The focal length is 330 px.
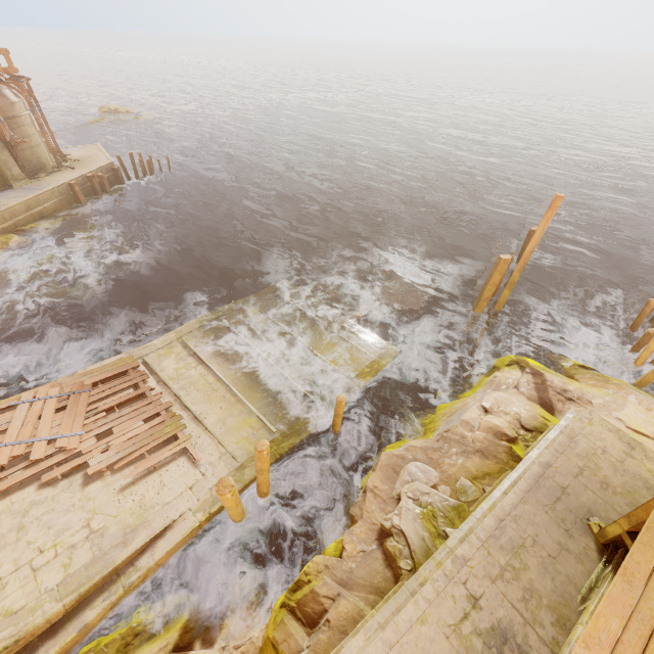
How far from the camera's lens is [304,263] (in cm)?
1914

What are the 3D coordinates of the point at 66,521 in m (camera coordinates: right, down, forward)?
(-5.89, 4.41, 7.41)

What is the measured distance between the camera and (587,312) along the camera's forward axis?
53.7 feet

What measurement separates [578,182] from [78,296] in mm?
41355

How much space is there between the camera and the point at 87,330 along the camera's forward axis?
46.4ft

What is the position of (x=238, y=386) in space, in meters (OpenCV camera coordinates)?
(-3.01, 2.03, 11.12)

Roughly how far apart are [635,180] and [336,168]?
2965cm

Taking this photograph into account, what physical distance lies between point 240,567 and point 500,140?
5355 centimetres

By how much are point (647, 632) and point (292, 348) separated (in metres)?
10.7

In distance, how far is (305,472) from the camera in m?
9.98

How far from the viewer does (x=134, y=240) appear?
20.6 m

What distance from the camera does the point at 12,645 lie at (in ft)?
19.2

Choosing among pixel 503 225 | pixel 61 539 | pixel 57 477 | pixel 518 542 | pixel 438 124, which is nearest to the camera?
pixel 518 542

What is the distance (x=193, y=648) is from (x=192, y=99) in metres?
78.1

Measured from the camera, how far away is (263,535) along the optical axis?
8.60 meters

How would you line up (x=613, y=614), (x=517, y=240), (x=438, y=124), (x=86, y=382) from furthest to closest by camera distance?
(x=438, y=124)
(x=517, y=240)
(x=86, y=382)
(x=613, y=614)

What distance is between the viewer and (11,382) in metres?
11.9

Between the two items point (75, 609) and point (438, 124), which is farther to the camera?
point (438, 124)

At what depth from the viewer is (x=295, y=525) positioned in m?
8.82

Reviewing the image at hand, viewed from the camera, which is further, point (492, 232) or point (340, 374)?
point (492, 232)

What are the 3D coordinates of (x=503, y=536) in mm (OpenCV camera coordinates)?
(2965, 3532, 5500)

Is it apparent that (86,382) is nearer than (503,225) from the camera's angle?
Yes

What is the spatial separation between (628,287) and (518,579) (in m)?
19.9
